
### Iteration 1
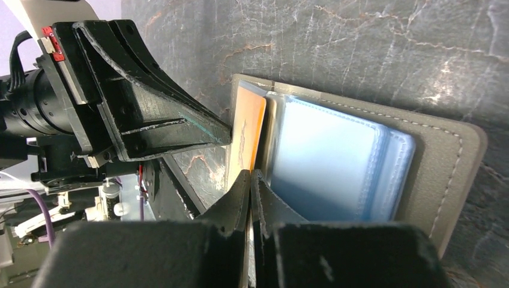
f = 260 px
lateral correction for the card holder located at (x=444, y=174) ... right

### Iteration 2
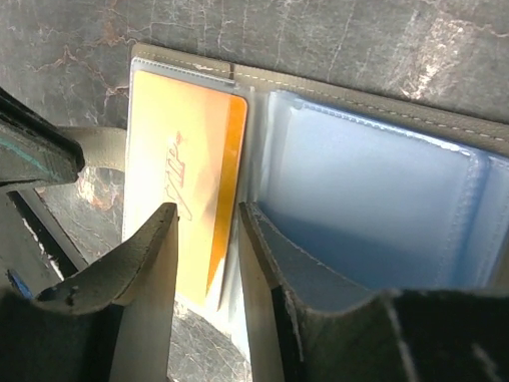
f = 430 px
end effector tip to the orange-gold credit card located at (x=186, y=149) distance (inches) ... 1
